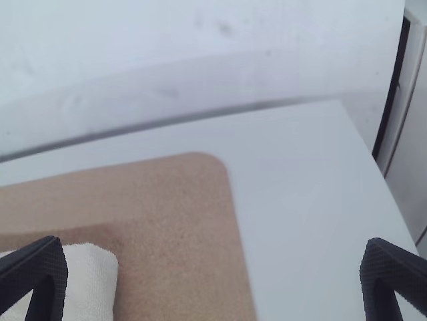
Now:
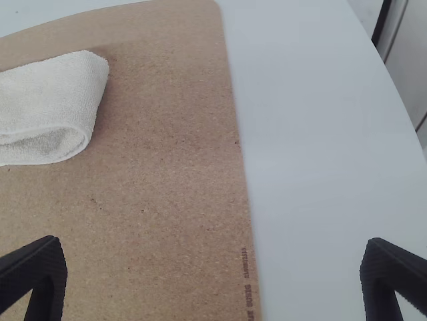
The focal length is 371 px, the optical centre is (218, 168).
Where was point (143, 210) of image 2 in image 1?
out of view
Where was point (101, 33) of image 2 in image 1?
[102, 205]
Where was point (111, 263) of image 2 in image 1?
out of view
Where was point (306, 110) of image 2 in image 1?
[325, 295]
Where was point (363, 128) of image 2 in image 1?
hidden
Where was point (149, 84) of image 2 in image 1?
[161, 278]
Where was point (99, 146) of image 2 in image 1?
out of view
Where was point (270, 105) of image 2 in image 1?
[289, 297]
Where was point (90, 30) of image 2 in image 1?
[89, 199]
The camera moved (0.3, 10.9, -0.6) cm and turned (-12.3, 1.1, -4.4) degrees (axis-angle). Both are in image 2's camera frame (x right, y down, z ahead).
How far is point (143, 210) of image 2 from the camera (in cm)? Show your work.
Same point in image 1: out of view, so can't triangulate
Depth by eye ≈ 29.1 cm
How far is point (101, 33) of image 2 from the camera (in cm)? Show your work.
Same point in image 1: (102, 205)
Lens distortion: too large to triangulate
Depth by eye ≈ 39.7 cm
